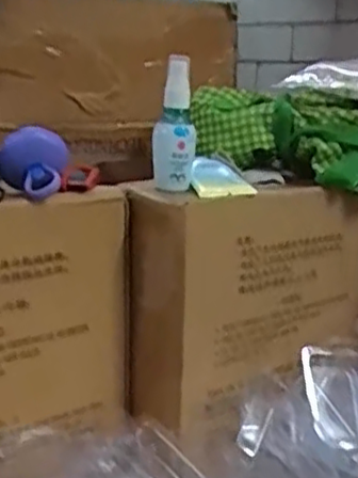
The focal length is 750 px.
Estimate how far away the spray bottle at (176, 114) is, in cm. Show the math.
Edges: (174, 53), (173, 192)
Actual size ≈ 12.5 cm
Size in pixels = sqrt((174 - 173)^2 + (192 - 53)^2) = 139 px
Depth = focal length * actual size / size in pixels = 750 * 12.5 / 139 = 67.4 cm
